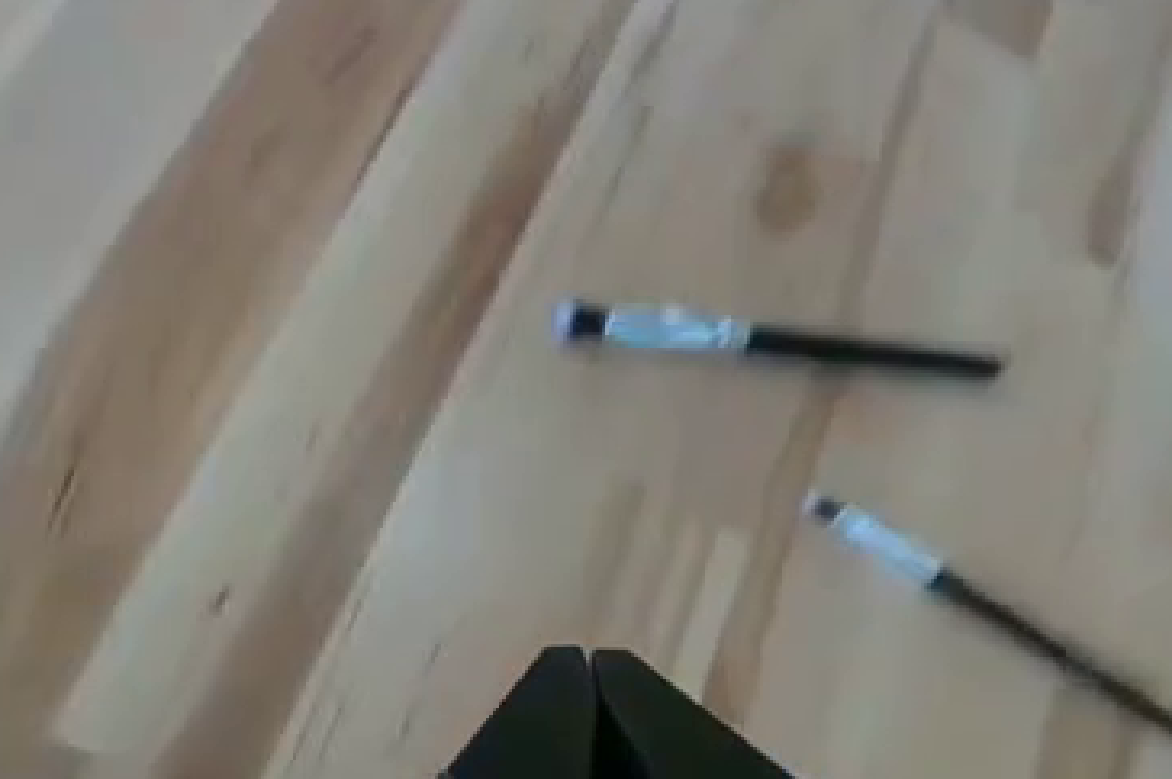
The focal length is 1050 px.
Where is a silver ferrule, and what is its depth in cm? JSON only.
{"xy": [652, 326], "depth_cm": 28.8}
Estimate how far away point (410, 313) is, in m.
0.272
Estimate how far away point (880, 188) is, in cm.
32.6
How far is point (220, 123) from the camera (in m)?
0.273
